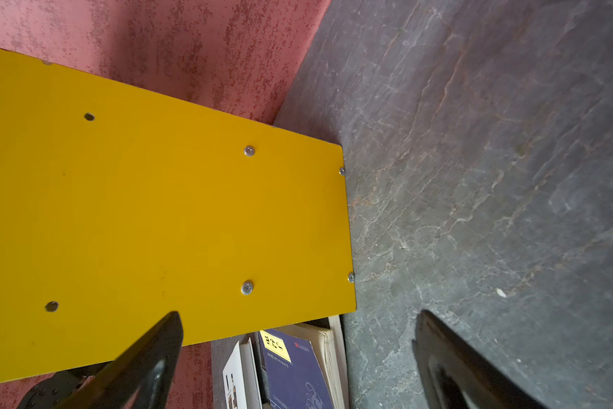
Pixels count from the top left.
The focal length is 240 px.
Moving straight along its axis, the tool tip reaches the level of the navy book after 0.111m.
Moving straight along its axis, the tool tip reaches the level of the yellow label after 0.161m.
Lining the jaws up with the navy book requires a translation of 0.006m right and 0.273m down.
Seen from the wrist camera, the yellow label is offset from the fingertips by 0.028m left.
